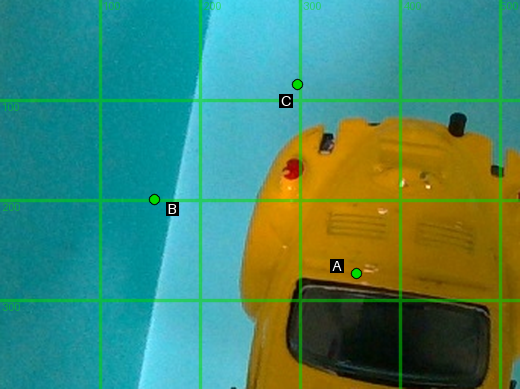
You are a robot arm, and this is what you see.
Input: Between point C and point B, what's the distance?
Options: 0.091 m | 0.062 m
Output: 0.062 m
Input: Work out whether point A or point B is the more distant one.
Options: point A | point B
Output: point B
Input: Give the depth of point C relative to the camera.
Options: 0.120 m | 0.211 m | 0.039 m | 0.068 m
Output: 0.211 m
